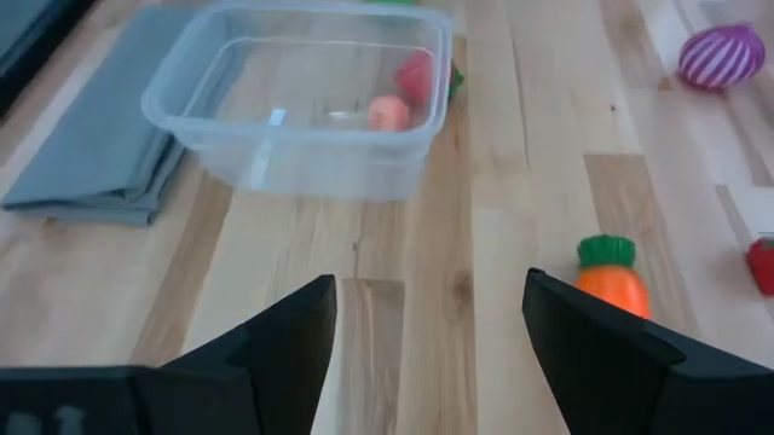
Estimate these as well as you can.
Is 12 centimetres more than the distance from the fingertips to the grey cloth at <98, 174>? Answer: nope
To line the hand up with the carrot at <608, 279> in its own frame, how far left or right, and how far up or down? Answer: right: 0.110 metres; down: 0.048 metres
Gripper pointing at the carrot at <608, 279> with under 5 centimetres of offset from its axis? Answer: nope
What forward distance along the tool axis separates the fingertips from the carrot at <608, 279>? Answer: 0.095 metres
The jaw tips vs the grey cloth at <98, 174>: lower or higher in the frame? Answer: lower
